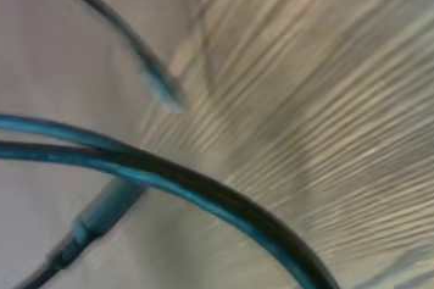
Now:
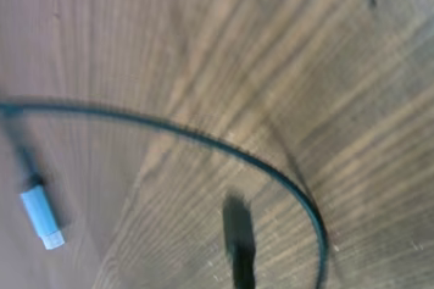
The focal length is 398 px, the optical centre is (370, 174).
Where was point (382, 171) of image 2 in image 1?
[431, 59]
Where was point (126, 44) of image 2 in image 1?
out of view
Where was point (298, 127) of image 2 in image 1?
[341, 15]
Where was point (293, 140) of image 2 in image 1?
[334, 31]
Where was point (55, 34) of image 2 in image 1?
out of view
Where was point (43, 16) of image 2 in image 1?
out of view
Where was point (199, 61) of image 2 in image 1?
out of view
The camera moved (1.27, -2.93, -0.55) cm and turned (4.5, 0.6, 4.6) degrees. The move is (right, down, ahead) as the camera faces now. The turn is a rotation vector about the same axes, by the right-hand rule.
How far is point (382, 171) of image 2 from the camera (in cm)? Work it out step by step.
Same point in image 1: (431, 59)
Lens distortion: small
Corrected for the turn = (431, 59) rotated by (-4.5, -0.6, -4.6) degrees = (418, 88)
Disparity in y = 88 - 171 = -83 px
Pixels from centre = 88 - 174 = -86 px
Depth = (focal length · move down - pixels from centre · move ahead) / disparity = (398 · (-2.93) - (-86) · (-0.55)) / (-83) = (-1166.14 - 47.3) / (-83) = -1213.44 / (-83) = 14.6 cm
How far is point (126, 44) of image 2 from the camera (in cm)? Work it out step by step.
Same point in image 1: out of view, so can't triangulate
Depth by eye ≈ 22.6 cm
